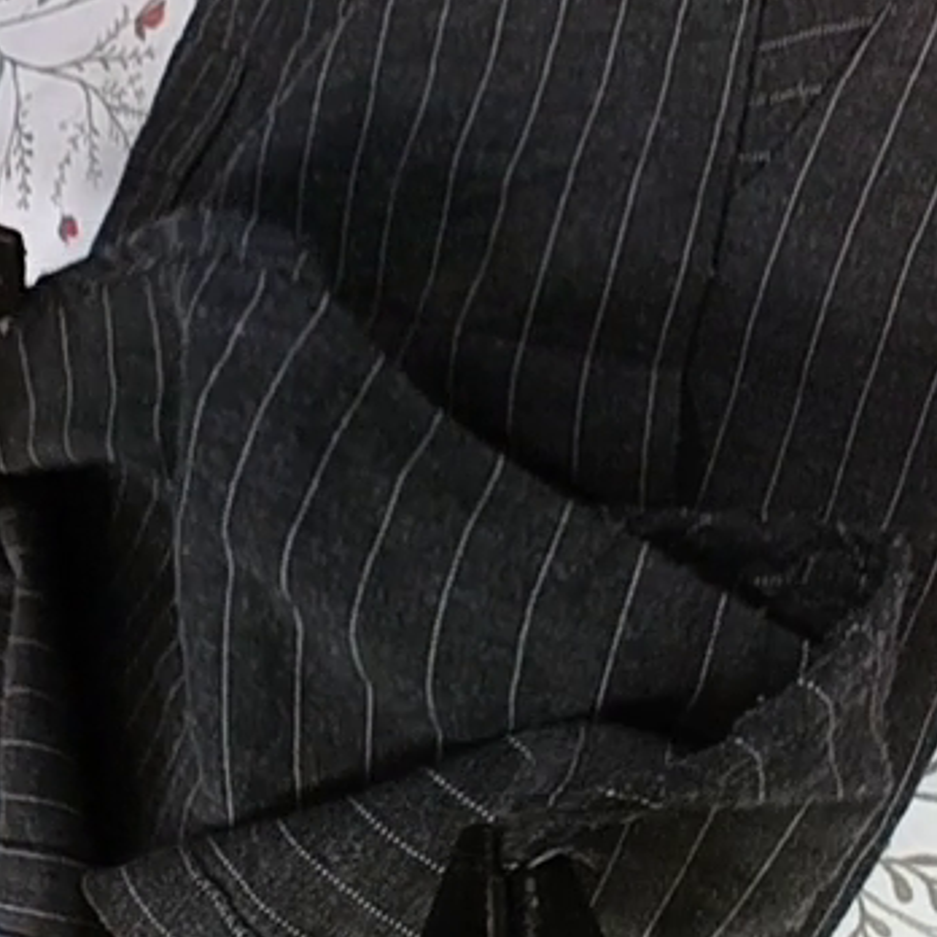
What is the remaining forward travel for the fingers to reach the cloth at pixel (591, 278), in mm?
88 millimetres.
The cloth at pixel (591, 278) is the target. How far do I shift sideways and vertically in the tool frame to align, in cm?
1.5 centimetres right and 3.7 centimetres up.
